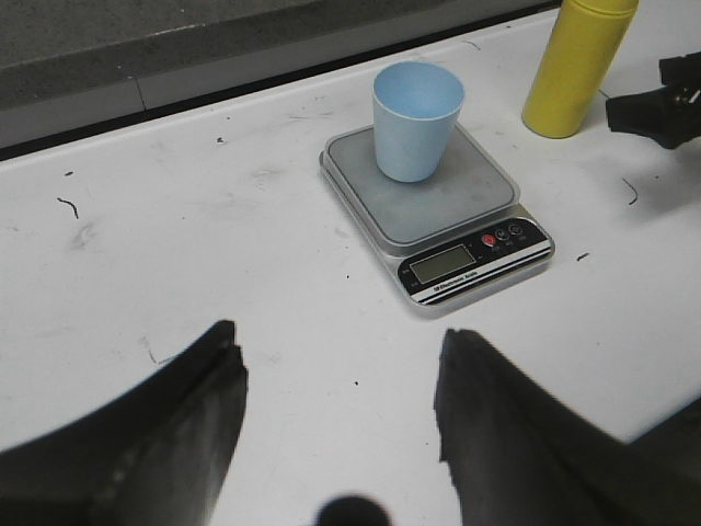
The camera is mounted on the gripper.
<question>Is a rightward sweep from the image centre the one that risks meeting the bottle near column 589, row 27?</question>
<answer>Yes.</answer>
<question>If a text caption were centered exactly between the cup and the bottle near column 589, row 27, on which side of the caption would the bottle near column 589, row 27 be: left or right?</question>
<answer>Right.</answer>
